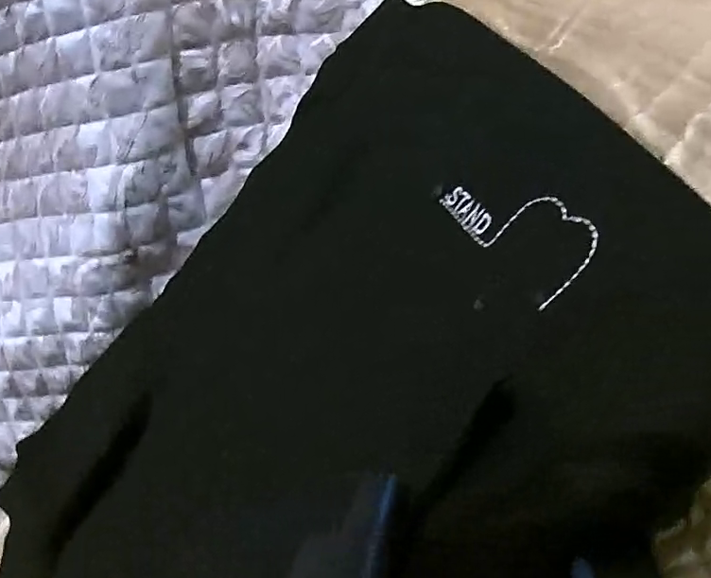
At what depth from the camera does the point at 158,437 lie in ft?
0.82

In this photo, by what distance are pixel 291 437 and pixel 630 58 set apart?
0.509 ft

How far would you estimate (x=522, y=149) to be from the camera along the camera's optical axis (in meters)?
0.16

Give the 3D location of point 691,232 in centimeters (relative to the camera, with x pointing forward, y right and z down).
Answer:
(10.1, 6.6, -1.3)

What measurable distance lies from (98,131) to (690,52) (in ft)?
1.25

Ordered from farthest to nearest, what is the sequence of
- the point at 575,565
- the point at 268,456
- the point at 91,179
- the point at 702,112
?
the point at 91,179, the point at 268,456, the point at 702,112, the point at 575,565

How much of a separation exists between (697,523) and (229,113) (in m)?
0.40

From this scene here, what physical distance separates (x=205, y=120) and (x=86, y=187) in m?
0.11

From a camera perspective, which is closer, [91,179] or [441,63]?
[441,63]

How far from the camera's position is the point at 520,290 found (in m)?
0.13

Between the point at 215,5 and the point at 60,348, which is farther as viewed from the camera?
the point at 60,348

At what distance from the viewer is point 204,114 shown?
40.2cm

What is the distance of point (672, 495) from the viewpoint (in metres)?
0.08

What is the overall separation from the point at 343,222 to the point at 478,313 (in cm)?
9.0

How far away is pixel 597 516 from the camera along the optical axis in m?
0.09

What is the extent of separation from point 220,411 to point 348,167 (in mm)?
108

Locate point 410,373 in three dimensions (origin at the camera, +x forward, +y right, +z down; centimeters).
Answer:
(14.6, 1.4, 2.1)

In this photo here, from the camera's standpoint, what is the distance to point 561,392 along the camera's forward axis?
0.347 feet

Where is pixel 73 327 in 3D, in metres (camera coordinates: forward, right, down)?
(0.465, -0.248, 0.028)

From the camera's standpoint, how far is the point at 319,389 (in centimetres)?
17.3

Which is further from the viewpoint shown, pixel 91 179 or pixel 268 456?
pixel 91 179

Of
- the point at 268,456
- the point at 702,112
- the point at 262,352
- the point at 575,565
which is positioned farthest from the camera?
the point at 262,352

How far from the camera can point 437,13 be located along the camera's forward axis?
0.25m
